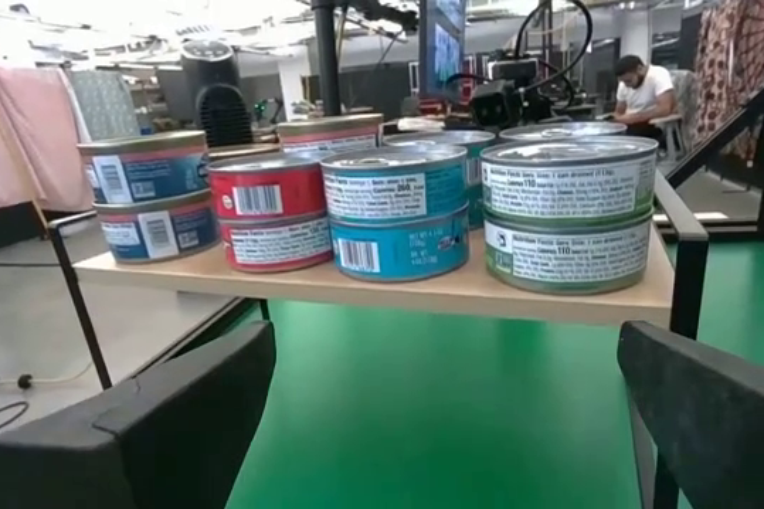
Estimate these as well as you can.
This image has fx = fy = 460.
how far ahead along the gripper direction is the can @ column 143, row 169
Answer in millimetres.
~211 millimetres
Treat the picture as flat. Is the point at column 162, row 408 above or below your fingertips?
below
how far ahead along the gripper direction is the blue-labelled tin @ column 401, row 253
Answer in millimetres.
~137 millimetres
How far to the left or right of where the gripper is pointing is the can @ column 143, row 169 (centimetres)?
left: 18.8 centimetres
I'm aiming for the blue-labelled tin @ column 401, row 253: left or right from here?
left
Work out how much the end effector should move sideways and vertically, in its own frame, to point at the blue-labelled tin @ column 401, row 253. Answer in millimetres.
left: 14 millimetres and down: 25 millimetres
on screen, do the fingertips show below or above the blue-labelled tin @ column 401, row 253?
below
